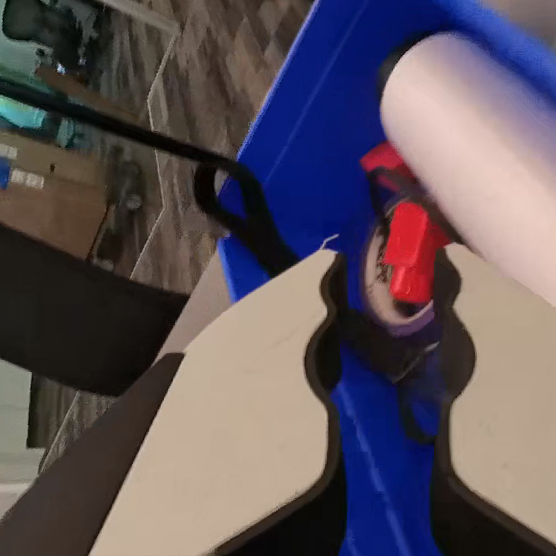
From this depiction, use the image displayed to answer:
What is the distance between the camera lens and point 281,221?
424 mm

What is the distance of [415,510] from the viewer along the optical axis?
10.35 inches

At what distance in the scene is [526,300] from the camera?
0.10 m

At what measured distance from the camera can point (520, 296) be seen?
0.10 m

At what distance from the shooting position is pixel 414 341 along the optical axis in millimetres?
319

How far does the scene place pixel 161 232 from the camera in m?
3.43

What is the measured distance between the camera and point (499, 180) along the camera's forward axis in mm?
208

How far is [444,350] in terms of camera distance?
0.10 m

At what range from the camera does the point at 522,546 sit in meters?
0.06
